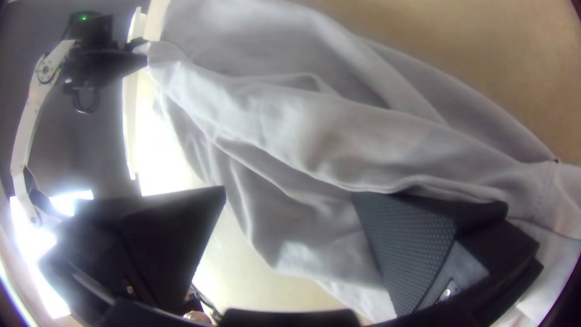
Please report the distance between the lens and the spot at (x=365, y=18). 10.1 centimetres.
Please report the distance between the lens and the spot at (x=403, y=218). 6.2 centimetres.
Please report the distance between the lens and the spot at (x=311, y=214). 12.2 centimetres.
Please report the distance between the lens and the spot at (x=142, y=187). 52.1 centimetres.
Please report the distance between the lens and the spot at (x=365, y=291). 10.5 centimetres.
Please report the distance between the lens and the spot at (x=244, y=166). 14.4 centimetres.
